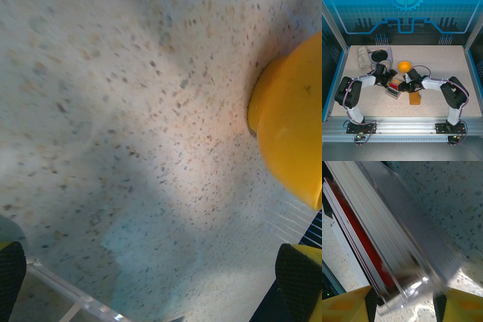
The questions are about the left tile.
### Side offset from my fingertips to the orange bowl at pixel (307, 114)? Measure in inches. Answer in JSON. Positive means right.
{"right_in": 2.9}

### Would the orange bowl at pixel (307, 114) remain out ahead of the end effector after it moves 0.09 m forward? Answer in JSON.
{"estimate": false}

